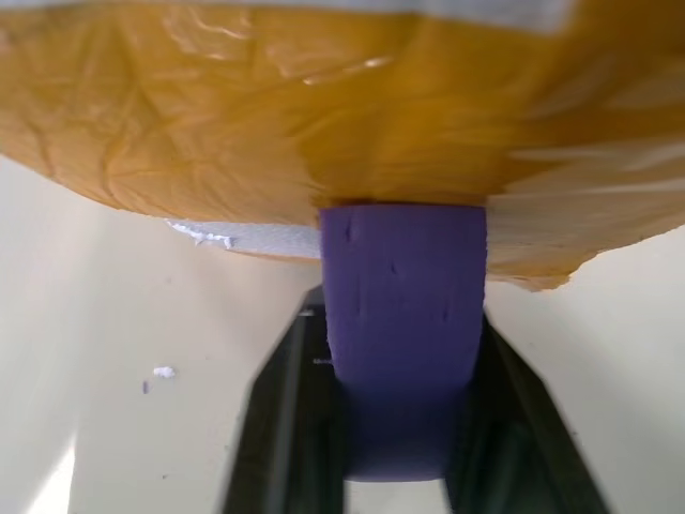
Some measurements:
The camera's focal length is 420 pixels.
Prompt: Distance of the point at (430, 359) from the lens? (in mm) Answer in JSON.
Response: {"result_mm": 61}

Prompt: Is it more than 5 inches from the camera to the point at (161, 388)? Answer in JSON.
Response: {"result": true}

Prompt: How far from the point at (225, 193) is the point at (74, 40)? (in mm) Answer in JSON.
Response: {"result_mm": 28}

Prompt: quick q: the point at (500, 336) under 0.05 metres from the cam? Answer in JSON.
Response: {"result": false}

